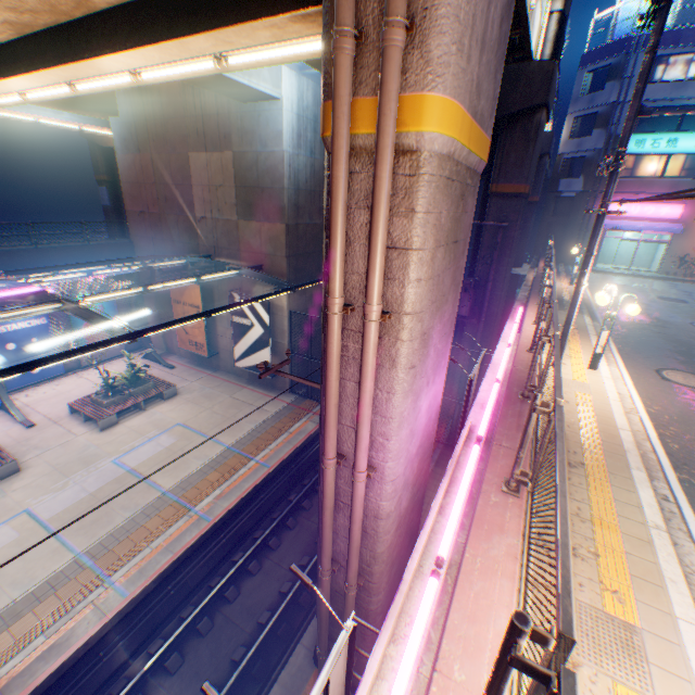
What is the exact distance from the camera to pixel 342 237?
13.6 ft

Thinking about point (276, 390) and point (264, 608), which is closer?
point (264, 608)

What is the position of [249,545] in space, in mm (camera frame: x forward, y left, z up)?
(12305, 3480, -7018)

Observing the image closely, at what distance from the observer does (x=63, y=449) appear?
47.9ft

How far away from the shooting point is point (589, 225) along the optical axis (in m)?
28.6

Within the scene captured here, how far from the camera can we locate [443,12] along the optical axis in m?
3.21

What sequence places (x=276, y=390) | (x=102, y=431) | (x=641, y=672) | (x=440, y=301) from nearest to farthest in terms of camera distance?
(x=641, y=672)
(x=440, y=301)
(x=102, y=431)
(x=276, y=390)

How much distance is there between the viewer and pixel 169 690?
340 inches

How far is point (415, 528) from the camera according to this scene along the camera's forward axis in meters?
8.44

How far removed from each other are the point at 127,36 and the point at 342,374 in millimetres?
7033

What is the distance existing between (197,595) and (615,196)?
3625 cm

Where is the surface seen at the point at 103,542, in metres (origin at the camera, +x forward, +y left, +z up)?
(10.83, 7.60, -6.07)

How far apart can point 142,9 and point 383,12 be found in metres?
5.18

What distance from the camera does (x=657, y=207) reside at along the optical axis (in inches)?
1039

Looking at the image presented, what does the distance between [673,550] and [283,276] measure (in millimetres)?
15850

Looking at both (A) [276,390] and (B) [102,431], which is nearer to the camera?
(B) [102,431]

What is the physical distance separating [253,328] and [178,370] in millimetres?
6950

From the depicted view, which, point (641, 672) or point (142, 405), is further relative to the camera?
point (142, 405)

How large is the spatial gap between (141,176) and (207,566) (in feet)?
66.2

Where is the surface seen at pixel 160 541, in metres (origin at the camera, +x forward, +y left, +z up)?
(10.95, 5.90, -6.11)

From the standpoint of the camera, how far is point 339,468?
19.2 ft

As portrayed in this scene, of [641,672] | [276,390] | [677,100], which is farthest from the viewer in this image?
[677,100]

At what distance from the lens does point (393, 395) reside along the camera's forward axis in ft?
16.0
